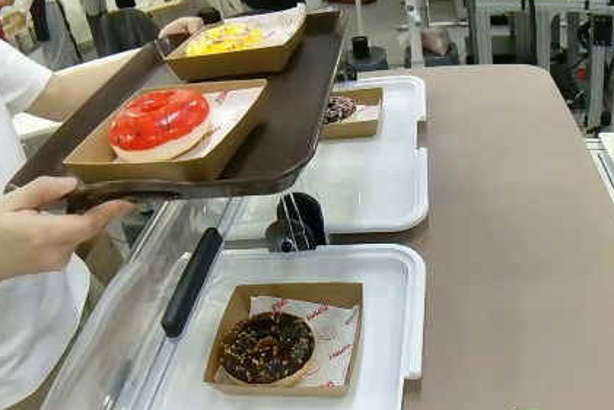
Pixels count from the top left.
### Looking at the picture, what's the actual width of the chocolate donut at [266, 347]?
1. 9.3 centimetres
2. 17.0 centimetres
1. 9.3 centimetres

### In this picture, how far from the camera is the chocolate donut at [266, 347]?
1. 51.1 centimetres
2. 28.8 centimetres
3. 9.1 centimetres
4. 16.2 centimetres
1. 51.1 centimetres

